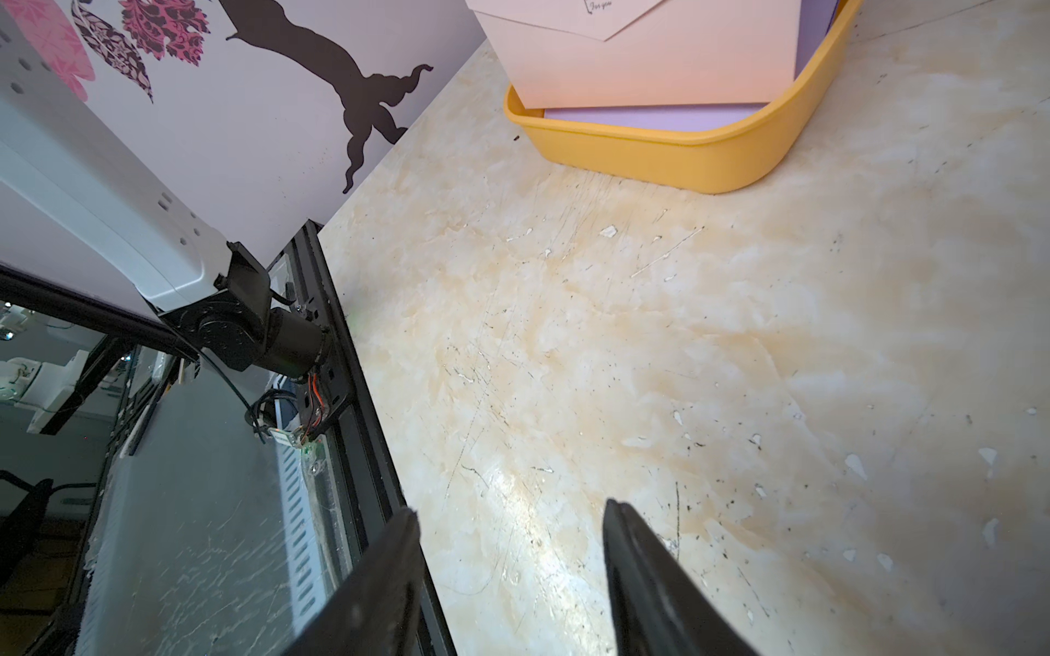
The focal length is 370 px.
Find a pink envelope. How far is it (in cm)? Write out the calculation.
Position in the image: (585, 53)
Opposite edges: (496, 54), (795, 54)
Apparent span = 795 - 496 = 299 px
Physical span ~ 21.7 cm
Distance from the camera = focal length * physical span / apparent span = 370 * 21.7 / 299 = 26.9 cm
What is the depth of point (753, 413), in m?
0.201
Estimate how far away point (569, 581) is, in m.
0.213
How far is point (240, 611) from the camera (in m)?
0.335
